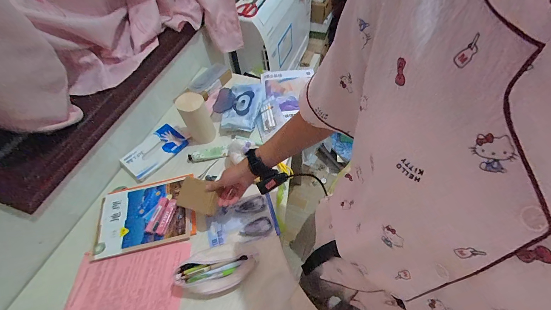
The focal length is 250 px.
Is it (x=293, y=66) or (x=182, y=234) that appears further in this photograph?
(x=293, y=66)

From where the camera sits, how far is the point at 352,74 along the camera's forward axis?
0.289 m

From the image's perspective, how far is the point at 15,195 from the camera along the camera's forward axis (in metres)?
0.564

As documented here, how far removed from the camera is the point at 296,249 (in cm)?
133.2

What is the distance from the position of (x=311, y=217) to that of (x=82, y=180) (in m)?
1.070

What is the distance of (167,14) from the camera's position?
0.820 metres

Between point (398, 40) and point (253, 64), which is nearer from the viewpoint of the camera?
point (398, 40)

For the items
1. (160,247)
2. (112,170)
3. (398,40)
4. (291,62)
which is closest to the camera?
(398,40)

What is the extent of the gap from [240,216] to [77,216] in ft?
1.480

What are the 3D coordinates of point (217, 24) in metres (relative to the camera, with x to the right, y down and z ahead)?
(-0.220, -0.489, 0.949)

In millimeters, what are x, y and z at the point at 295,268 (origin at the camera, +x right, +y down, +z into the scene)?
(99, 569, 1266)

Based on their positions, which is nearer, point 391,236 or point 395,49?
point 395,49

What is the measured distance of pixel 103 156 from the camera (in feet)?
2.398

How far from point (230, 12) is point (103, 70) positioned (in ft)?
1.666

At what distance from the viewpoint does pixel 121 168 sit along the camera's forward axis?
0.792 metres

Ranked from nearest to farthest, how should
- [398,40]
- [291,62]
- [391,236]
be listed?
[398,40], [391,236], [291,62]

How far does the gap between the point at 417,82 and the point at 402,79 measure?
0.012m

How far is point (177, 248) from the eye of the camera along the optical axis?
658 mm

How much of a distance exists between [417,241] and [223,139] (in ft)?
2.277

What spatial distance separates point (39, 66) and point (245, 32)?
727mm

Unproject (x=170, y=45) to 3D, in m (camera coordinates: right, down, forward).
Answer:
(-0.351, -0.365, 0.841)

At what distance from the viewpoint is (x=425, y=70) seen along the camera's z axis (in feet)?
0.606

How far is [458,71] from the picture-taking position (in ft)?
0.562
